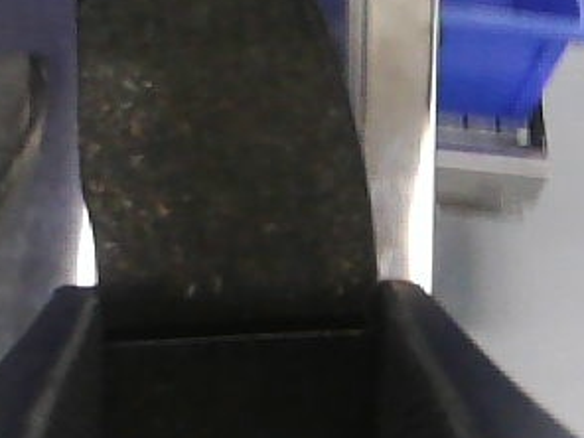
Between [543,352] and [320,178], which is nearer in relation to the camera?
[320,178]

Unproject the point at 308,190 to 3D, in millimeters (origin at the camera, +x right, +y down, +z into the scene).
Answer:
(2, -3, 116)

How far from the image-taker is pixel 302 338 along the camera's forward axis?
116 mm

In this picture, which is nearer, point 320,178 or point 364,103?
point 320,178

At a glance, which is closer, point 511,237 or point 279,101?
point 279,101

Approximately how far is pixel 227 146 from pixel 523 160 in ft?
3.07

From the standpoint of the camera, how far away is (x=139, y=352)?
115 mm

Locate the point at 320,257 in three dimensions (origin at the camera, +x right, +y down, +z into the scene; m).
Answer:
(0.003, 0.004, 0.116)

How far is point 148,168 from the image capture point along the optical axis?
115 mm

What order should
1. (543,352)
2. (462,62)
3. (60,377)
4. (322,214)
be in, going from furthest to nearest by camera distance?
(543,352)
(462,62)
(322,214)
(60,377)

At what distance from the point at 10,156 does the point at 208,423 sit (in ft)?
0.96

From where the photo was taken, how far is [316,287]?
0.379 feet

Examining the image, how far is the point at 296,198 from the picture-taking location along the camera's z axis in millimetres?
116

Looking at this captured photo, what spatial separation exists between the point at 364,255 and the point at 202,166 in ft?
0.07

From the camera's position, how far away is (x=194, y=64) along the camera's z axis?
0.12 m

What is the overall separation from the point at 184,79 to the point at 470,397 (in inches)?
1.98

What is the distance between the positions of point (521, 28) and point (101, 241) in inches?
33.13

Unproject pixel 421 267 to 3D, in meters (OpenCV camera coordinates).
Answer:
(0.047, 0.017, 0.364)

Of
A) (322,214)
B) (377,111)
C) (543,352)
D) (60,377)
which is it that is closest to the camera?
(60,377)

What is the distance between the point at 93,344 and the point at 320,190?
0.104ft

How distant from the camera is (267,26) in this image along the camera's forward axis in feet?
0.38

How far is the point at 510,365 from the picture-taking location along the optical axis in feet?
4.03

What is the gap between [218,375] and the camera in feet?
0.38
